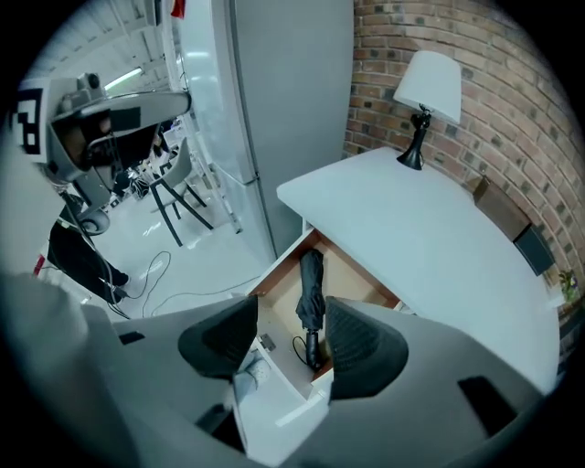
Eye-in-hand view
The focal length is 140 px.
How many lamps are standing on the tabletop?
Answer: There is one lamp on the tabletop.
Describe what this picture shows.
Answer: A gripper's two dark fingers reach toward a folded black umbrella in an open drawer of a white table, with a lamp on top and a cluttered room in the background.
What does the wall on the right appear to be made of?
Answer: Brick
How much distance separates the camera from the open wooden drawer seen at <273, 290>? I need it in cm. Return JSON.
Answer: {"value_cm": 39.7}
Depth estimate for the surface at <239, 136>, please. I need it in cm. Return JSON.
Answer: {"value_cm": 29.8}
